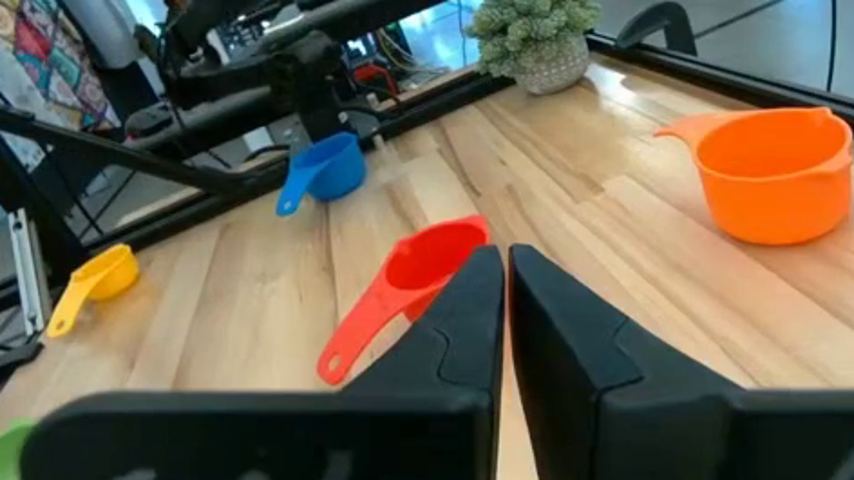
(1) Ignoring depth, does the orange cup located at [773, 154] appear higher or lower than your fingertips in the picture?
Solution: higher
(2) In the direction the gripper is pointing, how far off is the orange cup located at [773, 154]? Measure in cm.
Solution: 26.1
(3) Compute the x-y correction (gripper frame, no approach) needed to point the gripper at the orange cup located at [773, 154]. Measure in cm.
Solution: right by 19.7, down by 7.1
